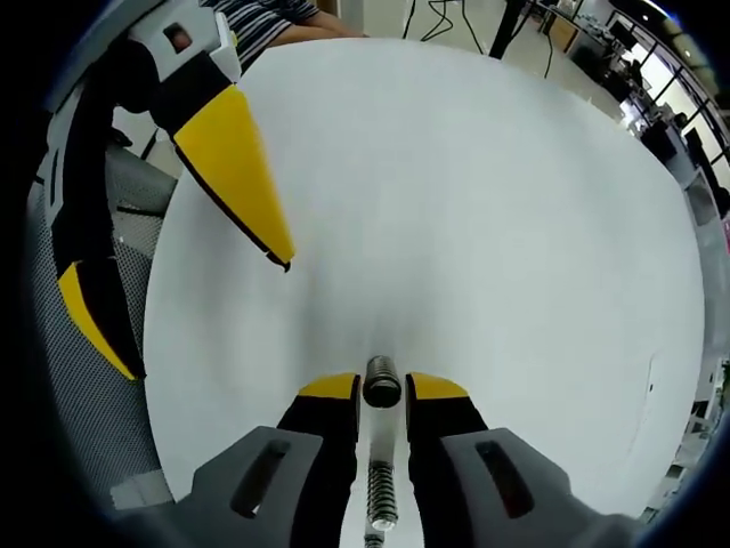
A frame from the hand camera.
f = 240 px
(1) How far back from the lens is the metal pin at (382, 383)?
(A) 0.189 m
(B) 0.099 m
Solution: B
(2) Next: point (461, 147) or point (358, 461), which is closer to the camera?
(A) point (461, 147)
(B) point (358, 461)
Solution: B
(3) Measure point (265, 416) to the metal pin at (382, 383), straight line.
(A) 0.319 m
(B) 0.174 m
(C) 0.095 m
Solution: C
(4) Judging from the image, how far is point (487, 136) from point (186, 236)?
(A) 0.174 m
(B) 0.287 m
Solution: B
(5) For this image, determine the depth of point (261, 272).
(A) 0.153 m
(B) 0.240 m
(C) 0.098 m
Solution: A
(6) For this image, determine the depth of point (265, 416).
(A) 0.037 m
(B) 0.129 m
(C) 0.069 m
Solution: B
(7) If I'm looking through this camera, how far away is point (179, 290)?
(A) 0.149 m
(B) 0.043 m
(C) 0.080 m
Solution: A
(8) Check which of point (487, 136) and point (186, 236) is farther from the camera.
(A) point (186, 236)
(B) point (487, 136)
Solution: B
